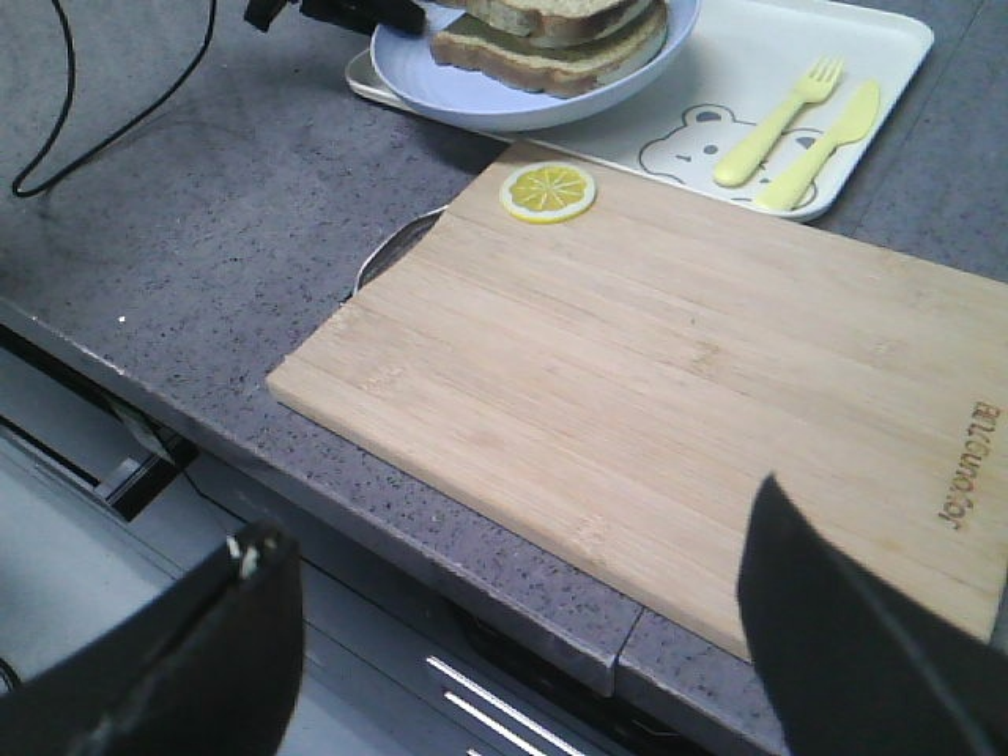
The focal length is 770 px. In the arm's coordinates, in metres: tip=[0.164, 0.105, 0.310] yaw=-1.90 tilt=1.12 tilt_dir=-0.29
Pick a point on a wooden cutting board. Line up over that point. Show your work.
Wooden cutting board: pixel (600, 377)
Where the gripper would land: below the image
Error right in the image ≈ 0.030 m
Error up in the image ≈ 0.197 m
Image right, in the arm's axes = (cos(yaw), sin(yaw)) = (cos(-1.90), sin(-1.90)) = (-0.323, -0.946)
Image up, in the arm's axes = (-sin(yaw), cos(yaw)) = (0.946, -0.323)
Move = error right × image right + error up × image up = 0.030 × (-0.323, -0.946) + 0.197 × (0.946, -0.323) = (0.177, -0.092) m
Goal = tip + move = (0.164, 0.105) + (0.177, -0.092) = (0.341, 0.013) m
Length of the move = √(0.177² + (-0.092)²) = 0.199 m
Lined up to begin with (within 0.02 m)? 0.199 ≥ 0.02, so no
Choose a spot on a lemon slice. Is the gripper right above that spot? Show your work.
Lemon slice: pixel (544, 192)
Where the gripper would land: below the image
Error right in the image ≈ 0.008 m
Error up in the image ≈ 0.341 m
Image right, in the arm's axes = (cos(yaw), sin(yaw)) = (cos(-1.90), sin(-1.90)) = (-0.323, -0.946)
Image up, in the arm's axes = (-sin(yaw), cos(yaw)) = (0.946, -0.323)
Move = error right × image right + error up × image up = 0.008 × (-0.323, -0.946) + 0.341 × (0.946, -0.323) = (0.320, -0.118) m
Goal = tip + move = (0.164, 0.105) + (0.320, -0.118) = (0.484, -0.013) m
Length of the move = √(0.320² + (-0.118)²) = 0.341 m
Lined up (within 0.02 m)? 0.341 ≥ 0.02, so no
